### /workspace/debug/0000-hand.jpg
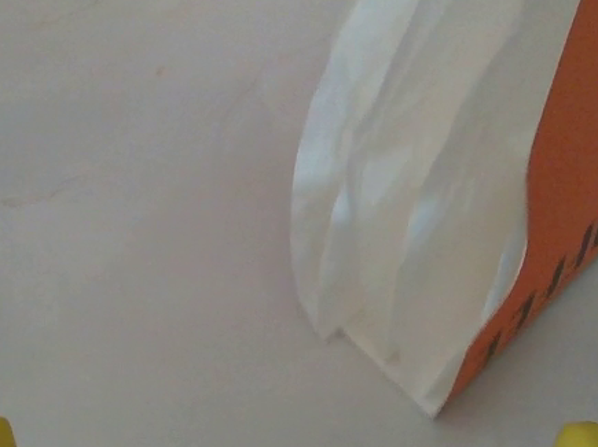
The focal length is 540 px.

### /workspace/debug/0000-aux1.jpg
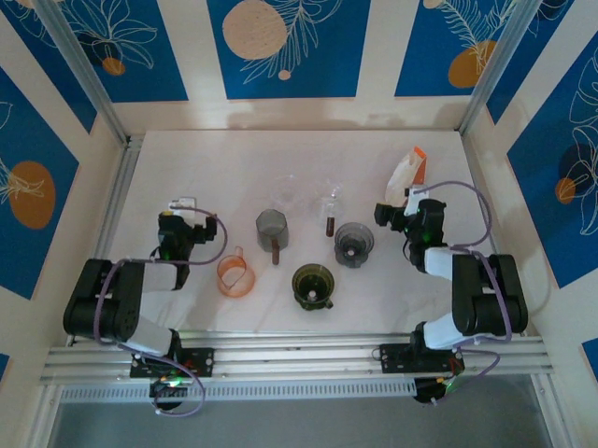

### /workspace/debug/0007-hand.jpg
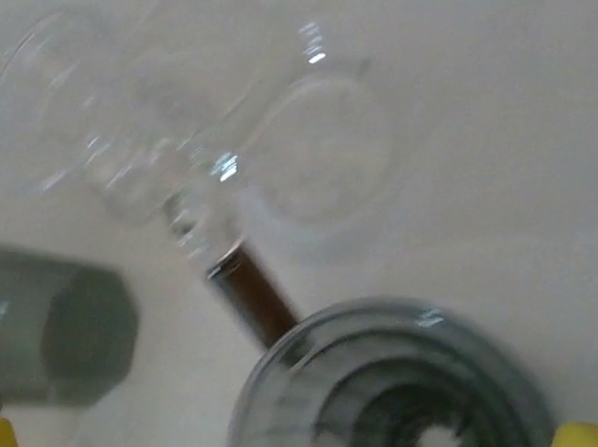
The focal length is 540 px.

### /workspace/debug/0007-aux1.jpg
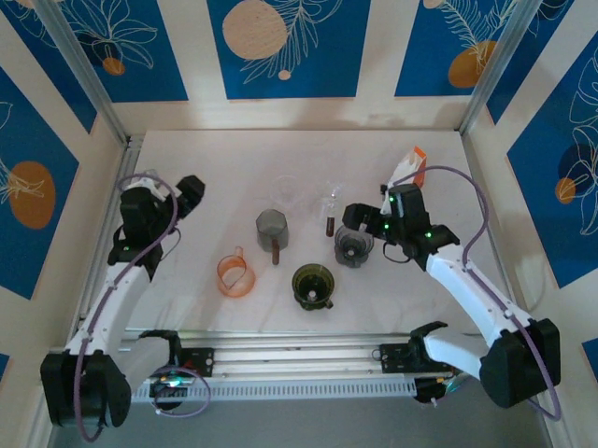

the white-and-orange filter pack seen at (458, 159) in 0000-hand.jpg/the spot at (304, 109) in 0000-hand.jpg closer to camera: The white-and-orange filter pack seen at (458, 159) in 0000-hand.jpg.
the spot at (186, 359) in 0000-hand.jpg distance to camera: 19.4cm.
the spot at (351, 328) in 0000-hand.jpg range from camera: 18.6cm.
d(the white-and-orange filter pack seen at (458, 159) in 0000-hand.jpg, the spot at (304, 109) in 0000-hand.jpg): 15.2cm.
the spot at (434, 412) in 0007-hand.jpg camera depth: 21.4cm.
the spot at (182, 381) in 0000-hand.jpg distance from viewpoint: 18.9cm.
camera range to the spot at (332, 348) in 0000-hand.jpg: 18.9cm.
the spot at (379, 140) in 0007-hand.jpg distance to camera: 27.8cm.
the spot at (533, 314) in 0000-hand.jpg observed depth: 17.9cm.
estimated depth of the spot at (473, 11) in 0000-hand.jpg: 12.5cm.
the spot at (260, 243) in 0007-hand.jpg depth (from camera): 29.5cm.
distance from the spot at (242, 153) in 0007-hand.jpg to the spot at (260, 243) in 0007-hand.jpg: 5.6cm.
